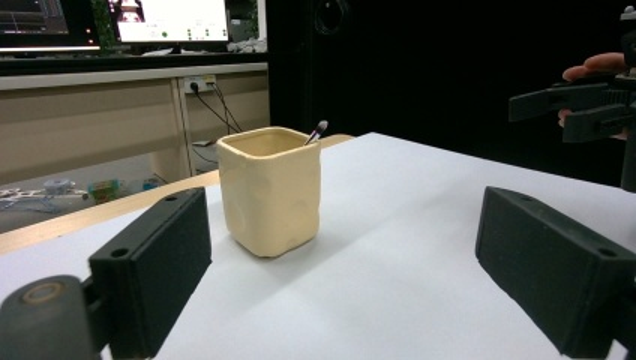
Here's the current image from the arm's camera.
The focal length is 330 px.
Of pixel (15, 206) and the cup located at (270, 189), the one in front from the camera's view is the cup located at (270, 189).
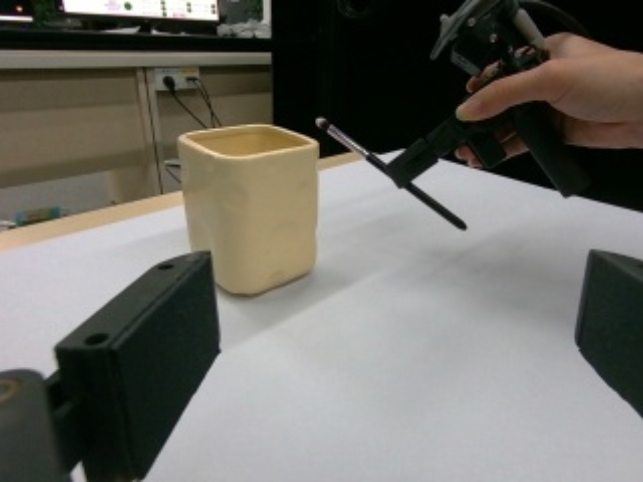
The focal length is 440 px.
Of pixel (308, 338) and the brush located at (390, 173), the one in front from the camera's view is pixel (308, 338).
